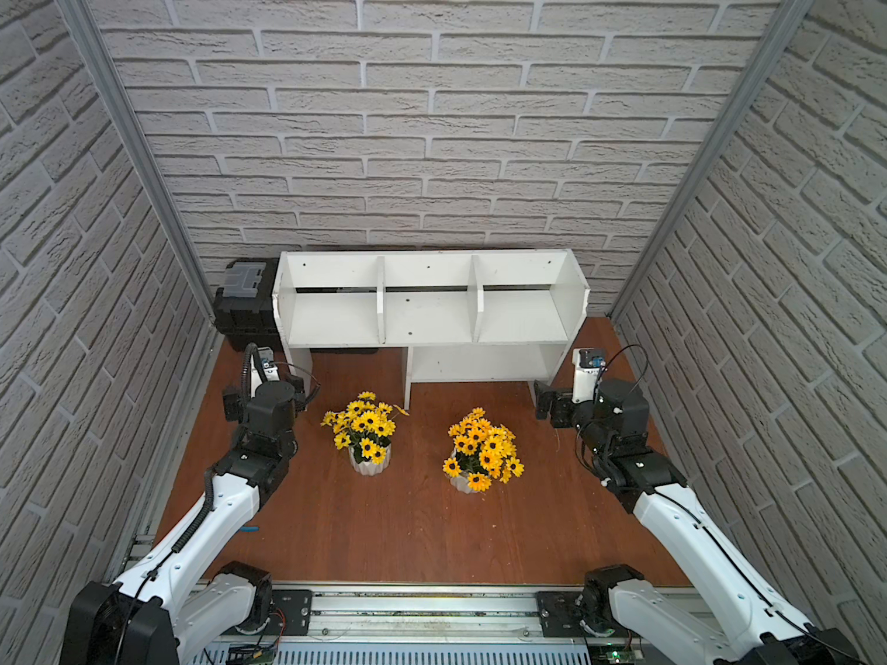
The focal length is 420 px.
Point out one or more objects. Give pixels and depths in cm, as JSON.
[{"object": "black grey toolbox", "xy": [243, 308], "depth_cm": 102.6}, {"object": "white wooden shelf unit", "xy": [460, 314], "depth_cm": 89.4}]
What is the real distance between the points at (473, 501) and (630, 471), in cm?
39.3
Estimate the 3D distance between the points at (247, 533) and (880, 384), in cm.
104.5
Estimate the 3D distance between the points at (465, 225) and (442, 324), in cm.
31.1
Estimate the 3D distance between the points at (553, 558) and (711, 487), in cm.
39.0
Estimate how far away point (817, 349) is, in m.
0.67
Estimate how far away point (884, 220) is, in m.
0.58
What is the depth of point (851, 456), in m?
0.62
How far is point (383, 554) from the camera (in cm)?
82.7
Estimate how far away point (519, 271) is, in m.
0.88
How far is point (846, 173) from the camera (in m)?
0.62
